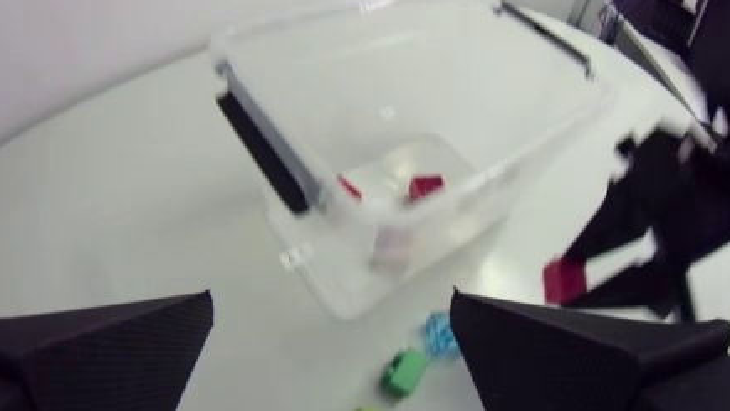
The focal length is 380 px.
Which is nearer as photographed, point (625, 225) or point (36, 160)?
point (625, 225)

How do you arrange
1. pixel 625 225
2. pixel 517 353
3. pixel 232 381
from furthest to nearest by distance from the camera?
pixel 232 381 > pixel 625 225 > pixel 517 353

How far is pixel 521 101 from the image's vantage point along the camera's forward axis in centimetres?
34.8

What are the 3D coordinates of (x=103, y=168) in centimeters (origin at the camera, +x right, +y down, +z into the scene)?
(-29.6, -4.2, 35.7)

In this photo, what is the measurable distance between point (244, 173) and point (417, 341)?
238mm

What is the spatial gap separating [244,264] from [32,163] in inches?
13.00

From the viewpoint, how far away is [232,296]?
301 millimetres

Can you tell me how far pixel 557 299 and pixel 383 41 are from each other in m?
0.251

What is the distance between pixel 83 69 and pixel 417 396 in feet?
1.858

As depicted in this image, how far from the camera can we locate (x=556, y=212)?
411mm

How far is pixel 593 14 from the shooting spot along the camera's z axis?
0.802 metres

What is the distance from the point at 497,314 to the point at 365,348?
22.7cm

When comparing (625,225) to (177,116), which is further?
(177,116)

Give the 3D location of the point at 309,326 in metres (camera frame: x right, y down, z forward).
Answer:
(-0.044, 0.098, 0.296)

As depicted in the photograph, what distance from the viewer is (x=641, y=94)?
67.7cm

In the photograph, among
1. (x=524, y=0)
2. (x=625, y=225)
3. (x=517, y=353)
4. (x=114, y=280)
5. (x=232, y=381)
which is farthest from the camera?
(x=524, y=0)

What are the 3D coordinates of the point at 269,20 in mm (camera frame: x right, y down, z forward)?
(-64, -128, 235)

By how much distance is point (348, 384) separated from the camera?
0.271m

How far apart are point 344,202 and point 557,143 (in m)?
0.143

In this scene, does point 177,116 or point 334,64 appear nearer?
point 334,64

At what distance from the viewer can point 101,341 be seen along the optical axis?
5.0 cm

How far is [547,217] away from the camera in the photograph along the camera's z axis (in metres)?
0.405

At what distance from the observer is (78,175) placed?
346 mm
